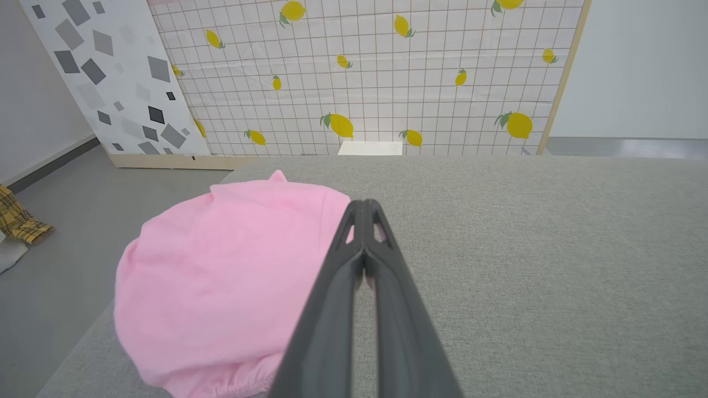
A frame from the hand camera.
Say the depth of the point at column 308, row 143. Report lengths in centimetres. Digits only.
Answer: 102.2
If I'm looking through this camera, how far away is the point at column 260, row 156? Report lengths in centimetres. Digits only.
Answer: 108.4
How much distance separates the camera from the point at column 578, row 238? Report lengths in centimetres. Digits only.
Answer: 26.9
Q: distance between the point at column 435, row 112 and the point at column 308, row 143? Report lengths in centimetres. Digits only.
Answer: 46.6
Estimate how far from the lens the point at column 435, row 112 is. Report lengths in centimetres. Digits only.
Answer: 87.6
